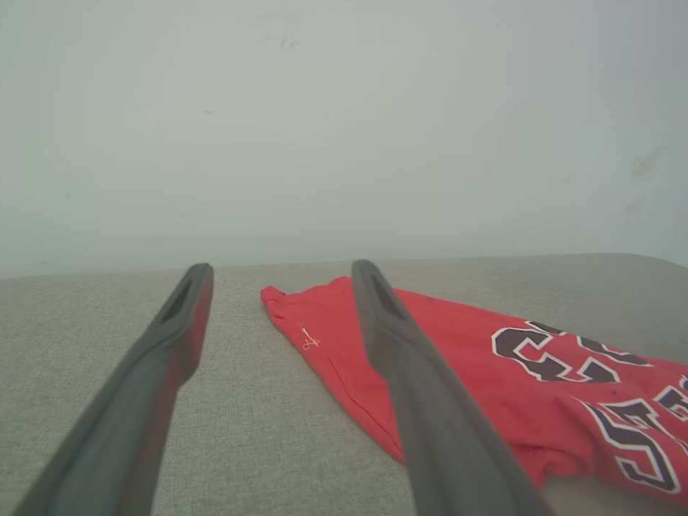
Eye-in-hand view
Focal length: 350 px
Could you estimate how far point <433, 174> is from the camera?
About 24.0 inches.

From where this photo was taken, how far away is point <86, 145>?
About 17.2 inches.

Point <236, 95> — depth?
About 18.3 inches.

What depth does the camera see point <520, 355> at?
About 11.4 inches.

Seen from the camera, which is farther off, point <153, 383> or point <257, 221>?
Point <257, 221>.

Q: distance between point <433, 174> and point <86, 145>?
About 20.8 inches.

